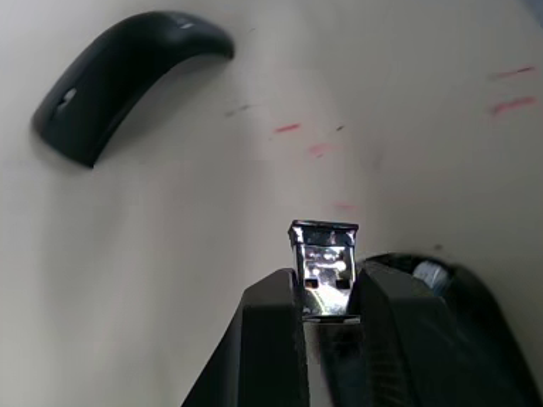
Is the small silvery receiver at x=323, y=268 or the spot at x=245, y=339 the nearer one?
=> spot at x=245, y=339
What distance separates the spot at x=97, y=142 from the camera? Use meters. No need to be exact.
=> 0.27
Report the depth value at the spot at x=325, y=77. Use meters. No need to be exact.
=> 0.28
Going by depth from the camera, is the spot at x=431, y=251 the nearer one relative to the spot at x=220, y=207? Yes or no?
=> yes
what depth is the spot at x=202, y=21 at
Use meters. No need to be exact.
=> 0.29
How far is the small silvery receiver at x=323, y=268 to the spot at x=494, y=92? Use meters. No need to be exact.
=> 0.19
